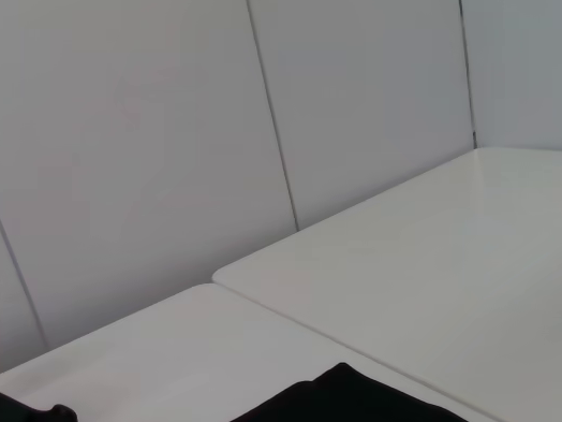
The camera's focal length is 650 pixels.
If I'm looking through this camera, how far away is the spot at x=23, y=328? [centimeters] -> 84.2 centimeters.
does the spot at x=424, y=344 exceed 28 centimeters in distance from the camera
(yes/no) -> Yes.
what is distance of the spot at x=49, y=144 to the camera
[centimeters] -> 80.7 centimeters.
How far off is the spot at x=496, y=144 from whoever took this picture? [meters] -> 1.145 meters.
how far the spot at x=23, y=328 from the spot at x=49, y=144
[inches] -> 9.4 inches.
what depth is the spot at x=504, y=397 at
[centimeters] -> 52.7 centimeters.
